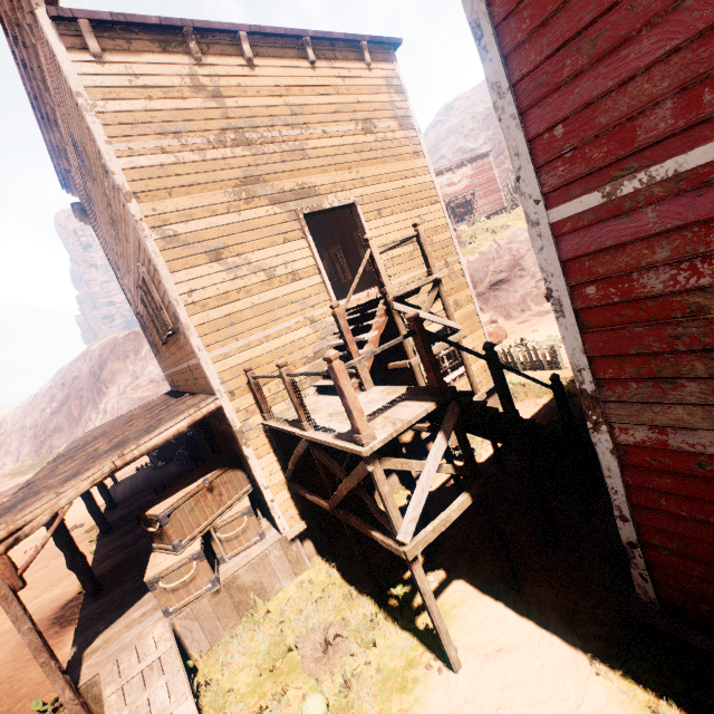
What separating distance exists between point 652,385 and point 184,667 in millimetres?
7547

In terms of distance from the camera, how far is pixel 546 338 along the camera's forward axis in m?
16.5

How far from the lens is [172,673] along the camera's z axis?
221 inches

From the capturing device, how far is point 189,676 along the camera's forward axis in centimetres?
620

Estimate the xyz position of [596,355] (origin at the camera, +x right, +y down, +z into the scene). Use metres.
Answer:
(2.06, -0.01, 3.07)

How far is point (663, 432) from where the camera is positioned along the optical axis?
2914mm

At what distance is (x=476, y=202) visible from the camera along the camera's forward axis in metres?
38.2

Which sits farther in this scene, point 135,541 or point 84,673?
point 135,541

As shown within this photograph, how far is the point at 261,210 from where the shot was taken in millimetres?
7699

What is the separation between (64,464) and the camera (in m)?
8.80

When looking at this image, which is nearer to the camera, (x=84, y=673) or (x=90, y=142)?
(x=84, y=673)

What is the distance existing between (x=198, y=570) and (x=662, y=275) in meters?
7.90

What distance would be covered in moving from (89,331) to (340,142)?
85.3 meters

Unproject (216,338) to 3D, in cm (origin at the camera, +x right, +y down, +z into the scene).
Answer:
(-276, -36, 703)

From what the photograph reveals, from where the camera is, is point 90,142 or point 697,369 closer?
point 697,369

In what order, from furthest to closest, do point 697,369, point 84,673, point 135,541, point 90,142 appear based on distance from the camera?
point 135,541 > point 90,142 > point 84,673 > point 697,369

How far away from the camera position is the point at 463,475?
18.0 feet

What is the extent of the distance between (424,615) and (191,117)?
991 cm

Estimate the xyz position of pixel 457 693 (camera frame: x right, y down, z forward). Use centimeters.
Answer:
(126, 419, 445)

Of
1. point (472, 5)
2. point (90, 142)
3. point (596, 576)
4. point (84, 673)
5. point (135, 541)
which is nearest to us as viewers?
point (472, 5)

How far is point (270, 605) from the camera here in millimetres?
7086

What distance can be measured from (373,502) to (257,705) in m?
3.68

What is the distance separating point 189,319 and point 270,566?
519 centimetres
